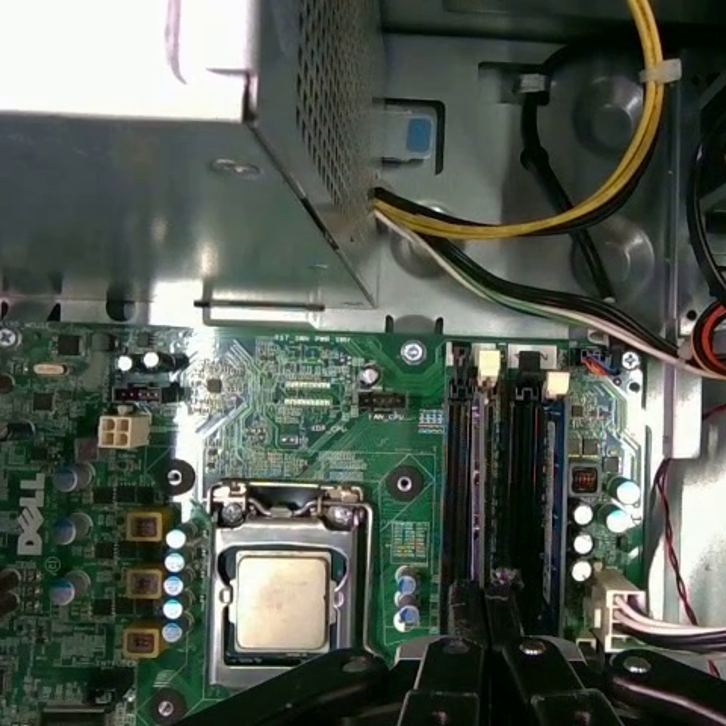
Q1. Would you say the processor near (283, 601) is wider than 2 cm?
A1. Yep

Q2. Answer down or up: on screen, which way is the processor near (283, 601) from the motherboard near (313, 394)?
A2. Down

